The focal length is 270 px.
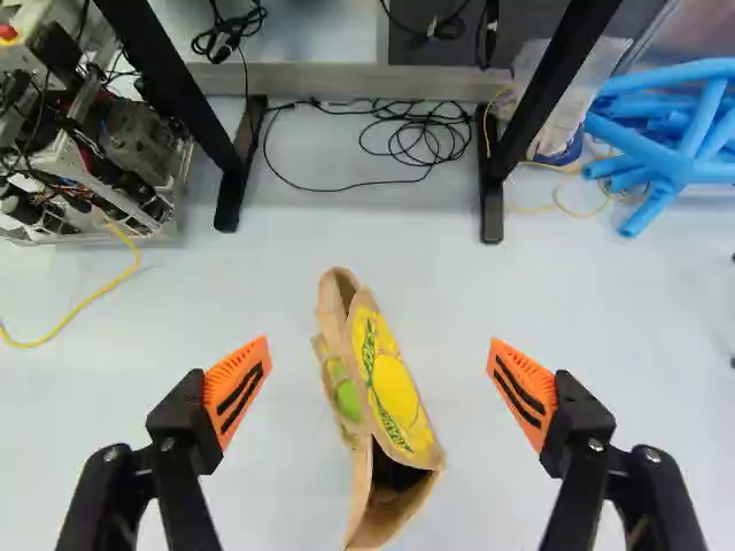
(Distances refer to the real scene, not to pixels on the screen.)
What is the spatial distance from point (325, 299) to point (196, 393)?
0.432 meters

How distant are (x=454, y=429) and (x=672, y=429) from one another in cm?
61.4

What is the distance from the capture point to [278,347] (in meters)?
0.807

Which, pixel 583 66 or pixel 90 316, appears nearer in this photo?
pixel 583 66

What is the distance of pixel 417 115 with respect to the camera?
1081 mm

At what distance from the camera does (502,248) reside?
2.975 ft

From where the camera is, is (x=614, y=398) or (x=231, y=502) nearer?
(x=231, y=502)

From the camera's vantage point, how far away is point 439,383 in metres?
0.778

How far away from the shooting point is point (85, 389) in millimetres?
769

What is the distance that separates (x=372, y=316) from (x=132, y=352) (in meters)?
0.728

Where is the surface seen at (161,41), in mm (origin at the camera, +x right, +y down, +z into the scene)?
(-451, -508, 551)

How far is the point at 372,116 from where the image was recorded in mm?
1081

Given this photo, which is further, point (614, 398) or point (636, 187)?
point (636, 187)

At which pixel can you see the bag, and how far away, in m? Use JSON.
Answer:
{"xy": [396, 386], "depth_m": 0.657}

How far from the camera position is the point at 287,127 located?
1063mm

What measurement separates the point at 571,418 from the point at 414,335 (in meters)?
0.713

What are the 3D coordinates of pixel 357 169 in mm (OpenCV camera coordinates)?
(-74, -424, 1002)

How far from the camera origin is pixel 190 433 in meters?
0.109
